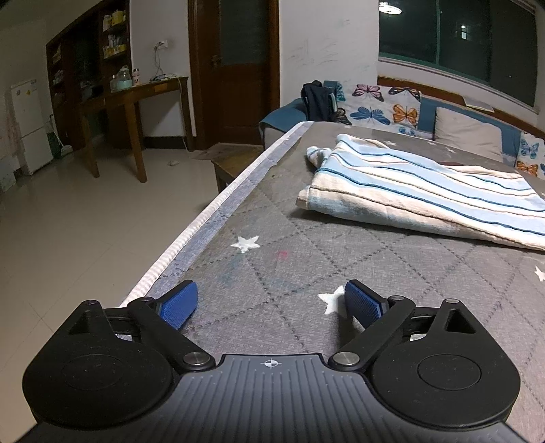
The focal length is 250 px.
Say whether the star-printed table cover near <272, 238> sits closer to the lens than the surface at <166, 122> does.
Yep.
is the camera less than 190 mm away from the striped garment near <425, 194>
Nope.
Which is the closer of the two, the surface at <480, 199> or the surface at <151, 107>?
The surface at <480, 199>.
